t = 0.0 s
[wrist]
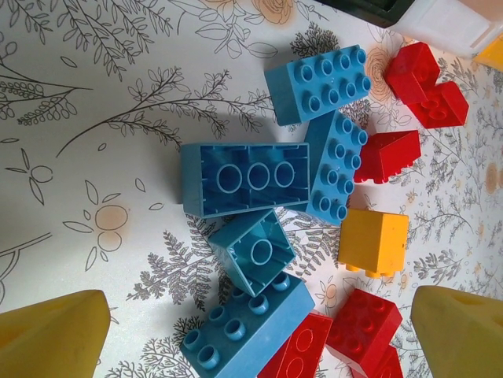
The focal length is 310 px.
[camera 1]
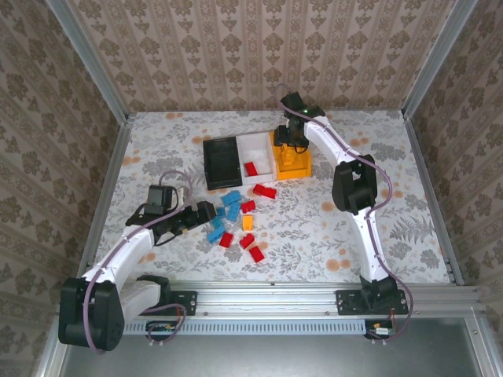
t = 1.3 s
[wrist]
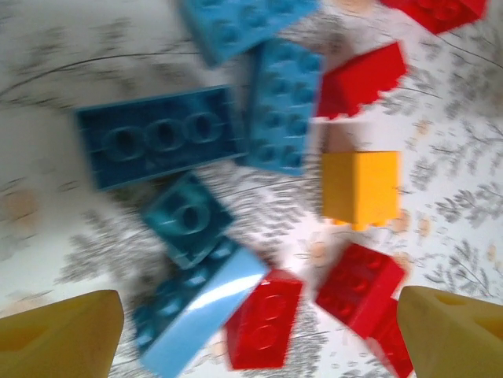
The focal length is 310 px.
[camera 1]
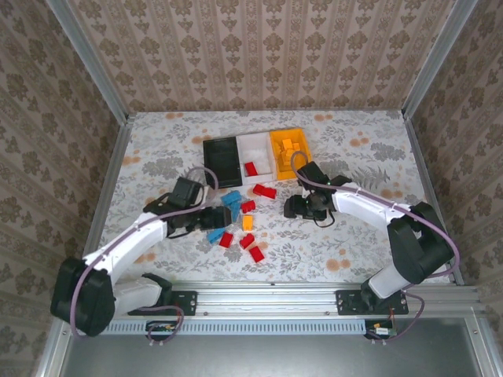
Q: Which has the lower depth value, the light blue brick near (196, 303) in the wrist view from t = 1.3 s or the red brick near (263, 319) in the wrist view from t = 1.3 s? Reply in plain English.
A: Closer: the light blue brick
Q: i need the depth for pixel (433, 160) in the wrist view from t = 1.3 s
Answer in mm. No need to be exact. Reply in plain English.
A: 229 millimetres or so.
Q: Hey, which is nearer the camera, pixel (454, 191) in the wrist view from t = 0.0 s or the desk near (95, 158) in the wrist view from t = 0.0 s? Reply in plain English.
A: That's the desk near (95, 158) in the wrist view from t = 0.0 s.
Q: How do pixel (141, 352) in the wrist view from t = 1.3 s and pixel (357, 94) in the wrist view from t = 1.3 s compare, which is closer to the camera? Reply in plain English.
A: Pixel (141, 352) in the wrist view from t = 1.3 s, I think.
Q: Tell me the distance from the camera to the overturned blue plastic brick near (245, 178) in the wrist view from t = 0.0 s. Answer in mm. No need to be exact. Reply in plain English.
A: Somewhere near 142 millimetres.
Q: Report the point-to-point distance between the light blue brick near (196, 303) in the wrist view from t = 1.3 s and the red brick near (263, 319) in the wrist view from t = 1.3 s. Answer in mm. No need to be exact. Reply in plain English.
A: It comes to 43 millimetres.
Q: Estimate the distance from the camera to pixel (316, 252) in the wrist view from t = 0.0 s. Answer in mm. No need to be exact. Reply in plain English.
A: It's about 204 millimetres away.
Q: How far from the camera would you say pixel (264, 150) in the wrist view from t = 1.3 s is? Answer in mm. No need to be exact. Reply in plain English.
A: 147 millimetres or so.
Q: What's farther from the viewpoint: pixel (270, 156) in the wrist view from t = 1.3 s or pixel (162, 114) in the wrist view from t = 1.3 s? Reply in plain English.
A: That would be pixel (270, 156) in the wrist view from t = 1.3 s.
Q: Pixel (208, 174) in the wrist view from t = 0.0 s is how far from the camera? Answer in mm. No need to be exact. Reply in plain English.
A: 137 millimetres.
